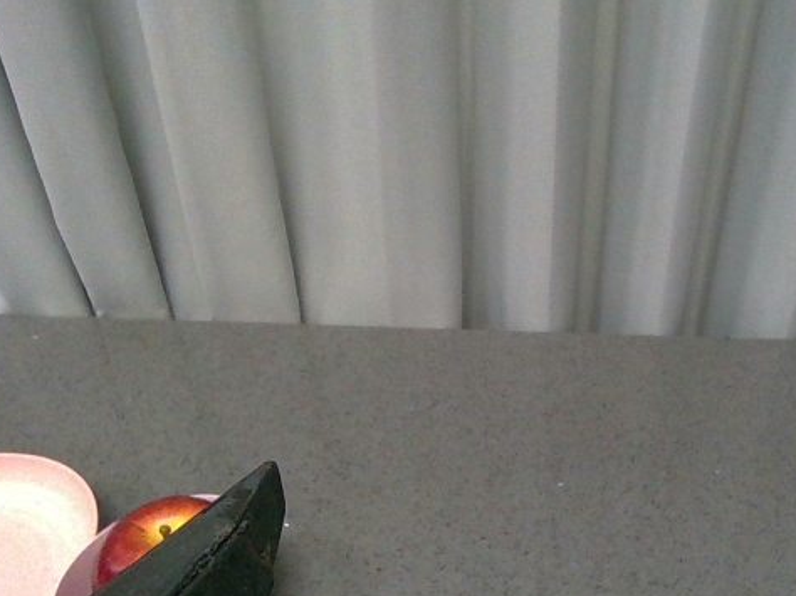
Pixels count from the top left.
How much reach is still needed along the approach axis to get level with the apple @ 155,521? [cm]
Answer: 20.1 cm
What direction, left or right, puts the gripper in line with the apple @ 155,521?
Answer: left
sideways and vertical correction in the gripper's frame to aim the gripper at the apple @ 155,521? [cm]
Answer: left 20.3 cm, down 22.0 cm
